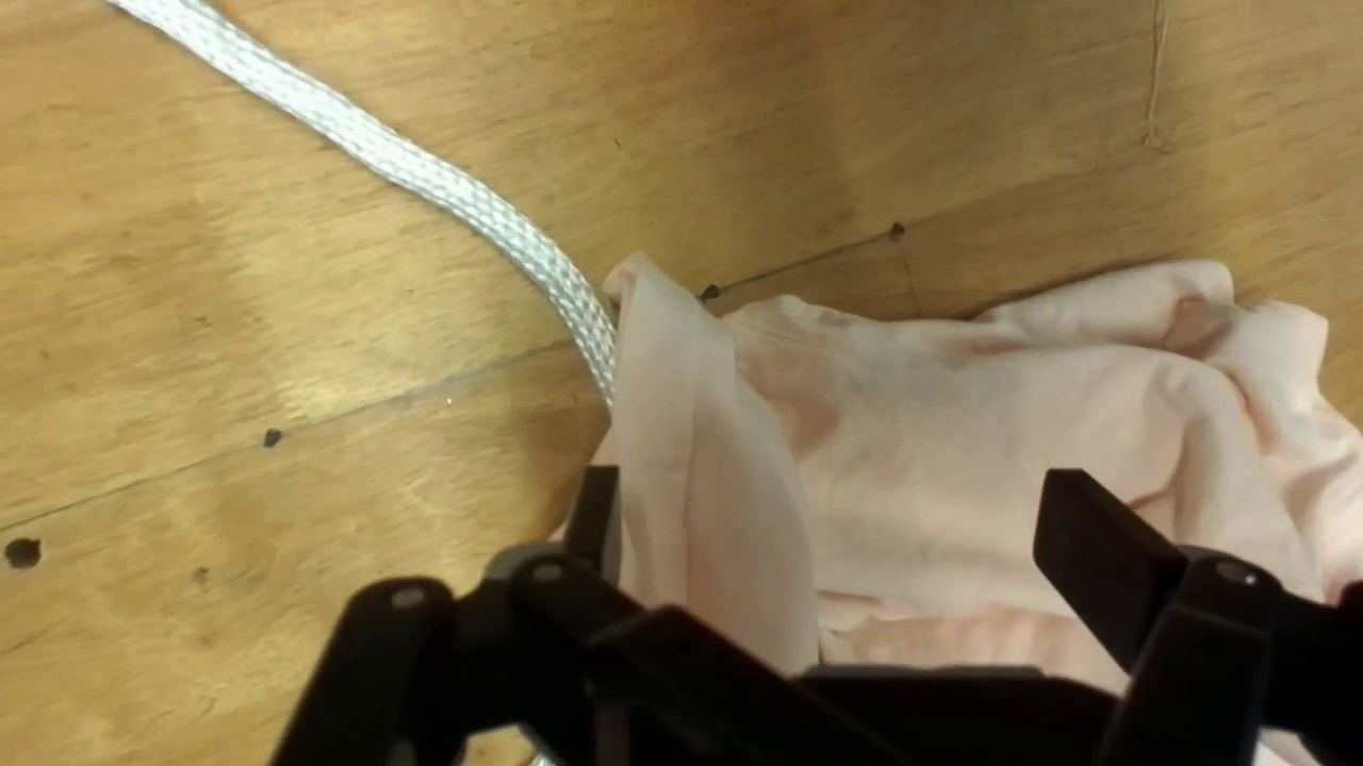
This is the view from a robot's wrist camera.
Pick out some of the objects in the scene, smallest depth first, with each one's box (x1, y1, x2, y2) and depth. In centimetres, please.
white braided rope: [109, 0, 614, 406], 23.1 cm
light pink cloth: [597, 257, 1363, 690], 25.3 cm

